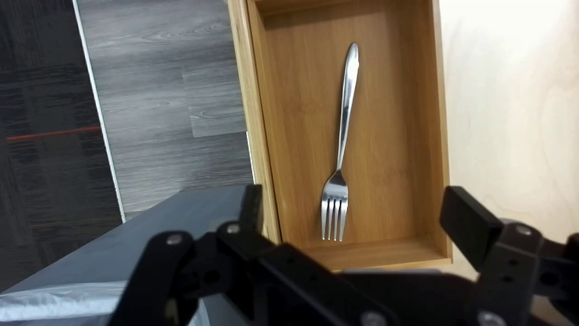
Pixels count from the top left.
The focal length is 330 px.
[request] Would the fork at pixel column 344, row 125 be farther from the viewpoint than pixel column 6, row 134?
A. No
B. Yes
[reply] A
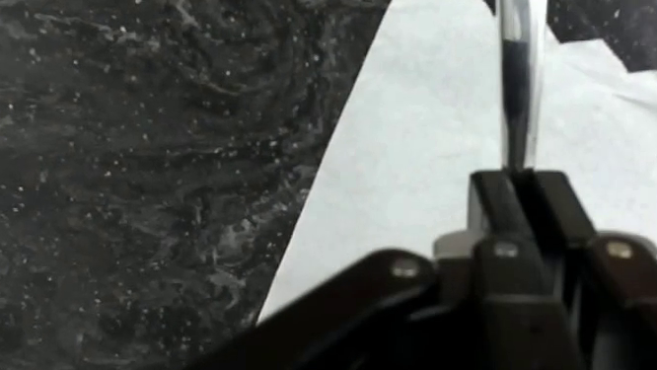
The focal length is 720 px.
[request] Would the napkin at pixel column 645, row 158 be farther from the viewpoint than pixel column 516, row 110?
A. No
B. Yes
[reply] B
